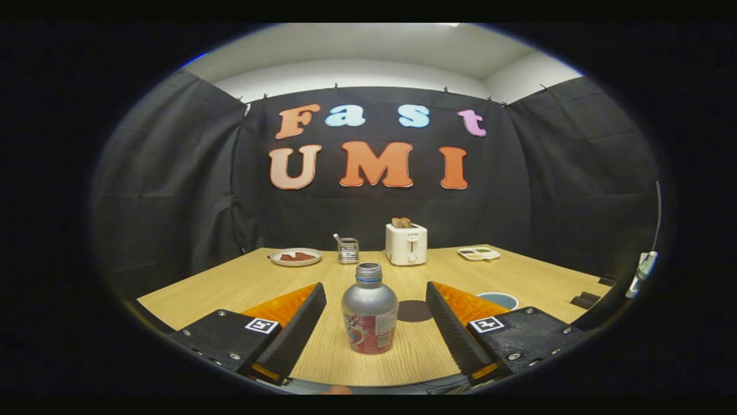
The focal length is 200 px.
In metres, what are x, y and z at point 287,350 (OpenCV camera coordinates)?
(-0.037, 0.075, 0.062)

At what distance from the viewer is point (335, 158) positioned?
2.777 ft

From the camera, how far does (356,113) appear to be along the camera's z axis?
0.84 meters

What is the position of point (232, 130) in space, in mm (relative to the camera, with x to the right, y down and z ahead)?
(-711, -477, 793)

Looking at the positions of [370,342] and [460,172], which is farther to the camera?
[460,172]

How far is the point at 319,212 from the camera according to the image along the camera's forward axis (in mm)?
850

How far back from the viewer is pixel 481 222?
33.00 inches

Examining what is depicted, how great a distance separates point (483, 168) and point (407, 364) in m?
0.95

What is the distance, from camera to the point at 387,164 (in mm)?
842

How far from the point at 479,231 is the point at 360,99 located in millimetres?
930

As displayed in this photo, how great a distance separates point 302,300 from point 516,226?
1096 mm

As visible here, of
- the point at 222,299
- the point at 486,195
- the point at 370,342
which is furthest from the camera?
the point at 486,195

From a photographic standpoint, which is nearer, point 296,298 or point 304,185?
point 296,298

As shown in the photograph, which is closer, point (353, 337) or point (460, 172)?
point (353, 337)

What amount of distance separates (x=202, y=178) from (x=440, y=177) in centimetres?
107.6

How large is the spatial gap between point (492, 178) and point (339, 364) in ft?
3.32

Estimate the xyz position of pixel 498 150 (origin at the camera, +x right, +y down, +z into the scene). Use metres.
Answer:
(0.678, -0.352, 0.839)

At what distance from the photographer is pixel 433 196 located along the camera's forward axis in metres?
0.84

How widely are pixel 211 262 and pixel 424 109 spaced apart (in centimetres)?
130.5

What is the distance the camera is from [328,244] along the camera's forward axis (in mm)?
850

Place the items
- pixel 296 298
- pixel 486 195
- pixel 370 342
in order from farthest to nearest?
pixel 486 195
pixel 370 342
pixel 296 298

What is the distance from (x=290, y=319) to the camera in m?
0.08

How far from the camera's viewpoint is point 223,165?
0.77m
